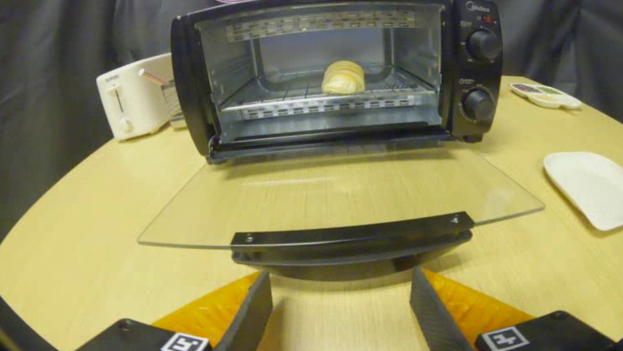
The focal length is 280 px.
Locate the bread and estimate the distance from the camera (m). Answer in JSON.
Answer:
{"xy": [343, 78], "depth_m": 0.268}

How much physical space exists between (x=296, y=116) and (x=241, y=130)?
6.5 cm

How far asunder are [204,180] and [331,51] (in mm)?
298

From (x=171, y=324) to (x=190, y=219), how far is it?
0.565 ft

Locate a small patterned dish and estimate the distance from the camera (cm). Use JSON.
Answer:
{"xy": [545, 96], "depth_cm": 41.1}

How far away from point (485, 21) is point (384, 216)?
0.802ft

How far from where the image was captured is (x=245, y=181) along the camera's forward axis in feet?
0.969

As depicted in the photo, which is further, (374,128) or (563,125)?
(563,125)

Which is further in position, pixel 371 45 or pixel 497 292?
pixel 371 45

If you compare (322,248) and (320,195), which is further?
(320,195)

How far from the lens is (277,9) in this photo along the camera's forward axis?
20.9 cm

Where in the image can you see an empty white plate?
(597,190)

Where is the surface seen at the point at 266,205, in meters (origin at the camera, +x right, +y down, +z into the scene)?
(-0.043, 0.032, 0.257)

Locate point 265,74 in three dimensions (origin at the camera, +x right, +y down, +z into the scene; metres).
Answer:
(-0.079, -0.188, 0.422)

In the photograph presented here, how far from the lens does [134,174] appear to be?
0.347 meters

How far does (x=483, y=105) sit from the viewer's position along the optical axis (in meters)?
0.239

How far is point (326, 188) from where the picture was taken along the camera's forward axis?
26.8 centimetres

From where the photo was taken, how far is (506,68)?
63.8 centimetres

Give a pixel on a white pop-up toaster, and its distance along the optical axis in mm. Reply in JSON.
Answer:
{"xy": [135, 96], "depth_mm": 418}

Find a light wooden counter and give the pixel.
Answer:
[73,250]

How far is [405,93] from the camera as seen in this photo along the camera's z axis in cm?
27.4

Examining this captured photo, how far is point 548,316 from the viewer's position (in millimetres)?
59
